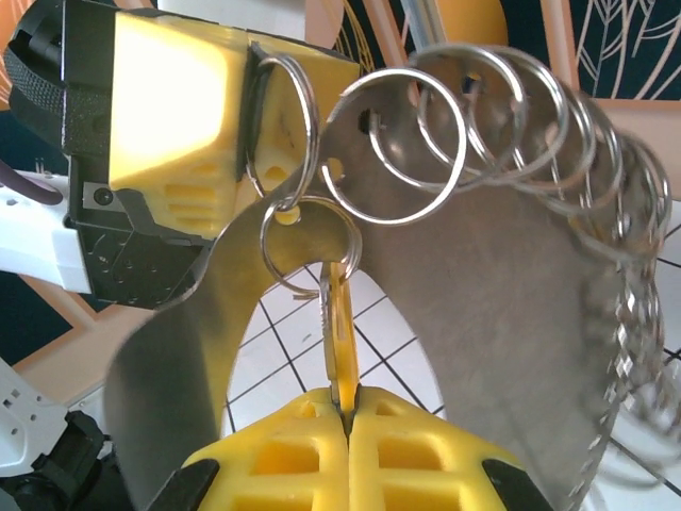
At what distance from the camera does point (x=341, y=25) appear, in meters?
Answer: 0.699m.
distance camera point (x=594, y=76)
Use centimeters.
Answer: 53.7cm.
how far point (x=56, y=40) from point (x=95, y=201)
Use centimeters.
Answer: 9.5cm.
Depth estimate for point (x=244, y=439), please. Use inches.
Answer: 2.7in.
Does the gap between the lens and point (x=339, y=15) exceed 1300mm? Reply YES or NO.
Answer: NO.
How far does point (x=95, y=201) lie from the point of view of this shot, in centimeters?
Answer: 13.9cm.
